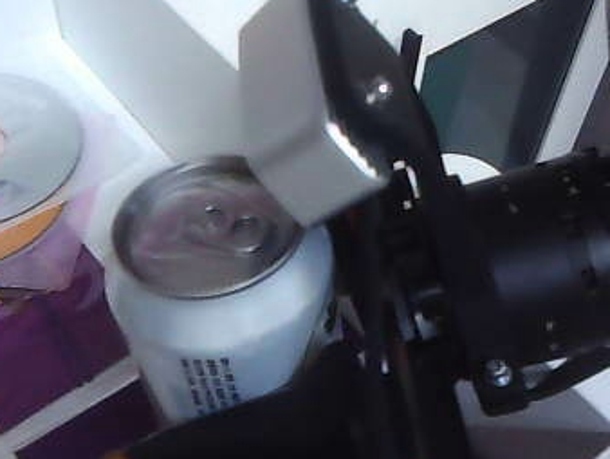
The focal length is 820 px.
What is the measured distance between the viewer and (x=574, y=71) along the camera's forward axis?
3.093 feet

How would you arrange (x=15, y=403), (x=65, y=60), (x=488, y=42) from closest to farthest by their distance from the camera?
(x=15, y=403) < (x=65, y=60) < (x=488, y=42)

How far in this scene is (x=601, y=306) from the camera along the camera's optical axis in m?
0.207

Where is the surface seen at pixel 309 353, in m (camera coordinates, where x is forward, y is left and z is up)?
(0.237, -0.001, -0.036)

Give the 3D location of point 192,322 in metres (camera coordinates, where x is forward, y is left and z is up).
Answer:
(0.221, 0.031, -0.025)

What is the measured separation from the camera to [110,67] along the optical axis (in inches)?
18.47

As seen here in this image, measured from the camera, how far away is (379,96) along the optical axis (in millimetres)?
182

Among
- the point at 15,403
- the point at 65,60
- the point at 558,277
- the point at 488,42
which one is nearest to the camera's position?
the point at 558,277

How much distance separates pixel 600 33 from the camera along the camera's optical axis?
92.0 cm

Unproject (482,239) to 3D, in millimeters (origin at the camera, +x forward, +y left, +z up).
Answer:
(208, -45, -2)

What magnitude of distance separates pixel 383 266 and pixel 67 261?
9.42 inches

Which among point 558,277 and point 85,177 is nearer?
point 558,277

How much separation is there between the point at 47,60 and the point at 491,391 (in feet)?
1.252

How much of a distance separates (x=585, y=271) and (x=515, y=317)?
2.0 centimetres

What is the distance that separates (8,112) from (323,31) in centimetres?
33.5

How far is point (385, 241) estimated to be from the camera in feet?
0.726

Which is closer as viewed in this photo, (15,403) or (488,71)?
(15,403)

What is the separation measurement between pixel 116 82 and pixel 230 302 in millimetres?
290

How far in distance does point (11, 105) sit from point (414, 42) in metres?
0.349

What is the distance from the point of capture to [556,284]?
206 mm

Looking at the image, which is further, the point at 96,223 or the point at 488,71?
the point at 488,71

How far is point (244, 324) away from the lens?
22.0 cm

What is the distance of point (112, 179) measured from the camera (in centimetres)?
44.8
